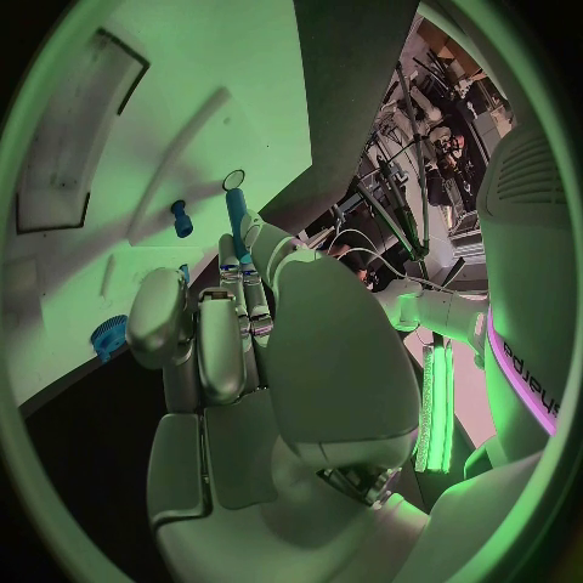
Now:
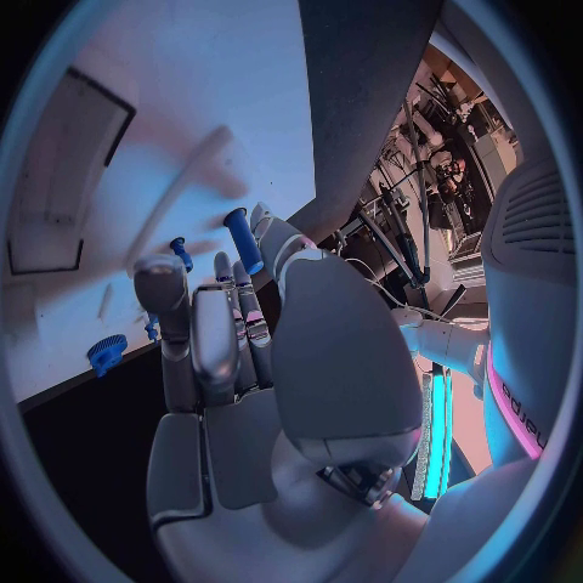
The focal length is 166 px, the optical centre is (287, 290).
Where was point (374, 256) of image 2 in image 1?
[374, 232]
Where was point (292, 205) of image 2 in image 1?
[289, 173]
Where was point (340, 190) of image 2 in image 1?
[336, 158]
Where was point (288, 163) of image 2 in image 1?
[284, 126]
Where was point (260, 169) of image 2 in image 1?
[257, 131]
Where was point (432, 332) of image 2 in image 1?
[433, 301]
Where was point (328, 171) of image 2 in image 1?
[323, 138]
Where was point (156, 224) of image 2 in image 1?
[158, 185]
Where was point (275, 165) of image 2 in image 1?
[271, 128]
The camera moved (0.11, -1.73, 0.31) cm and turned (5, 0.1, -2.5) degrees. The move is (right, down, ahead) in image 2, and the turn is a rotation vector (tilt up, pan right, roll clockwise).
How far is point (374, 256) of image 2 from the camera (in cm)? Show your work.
In image 1: (374, 232)
Lens distortion: too large to triangulate
Depth by eye ~ 129.9 cm
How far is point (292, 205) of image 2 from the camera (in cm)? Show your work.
In image 1: (289, 173)
Lens distortion: too large to triangulate
Depth by eye ~ 18.9 cm
